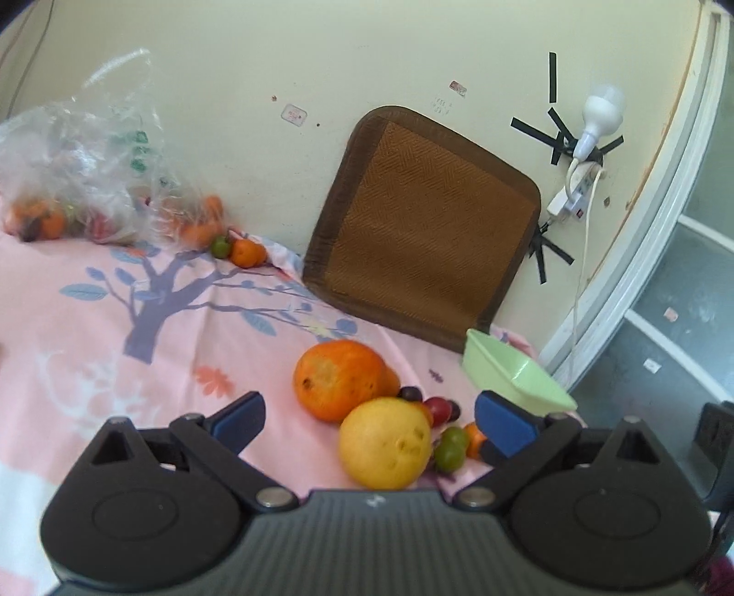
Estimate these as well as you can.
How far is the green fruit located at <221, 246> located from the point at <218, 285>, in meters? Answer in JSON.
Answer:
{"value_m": 0.092}
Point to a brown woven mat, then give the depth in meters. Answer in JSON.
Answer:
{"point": [426, 228], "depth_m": 0.539}
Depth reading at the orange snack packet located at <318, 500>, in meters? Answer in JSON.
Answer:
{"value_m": null}
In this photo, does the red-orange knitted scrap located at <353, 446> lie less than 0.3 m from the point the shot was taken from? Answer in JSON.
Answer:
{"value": null}
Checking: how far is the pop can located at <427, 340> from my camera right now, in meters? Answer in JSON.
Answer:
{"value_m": null}
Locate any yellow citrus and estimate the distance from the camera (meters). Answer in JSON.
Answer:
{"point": [385, 443], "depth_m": 0.195}
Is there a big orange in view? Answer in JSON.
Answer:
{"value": true}
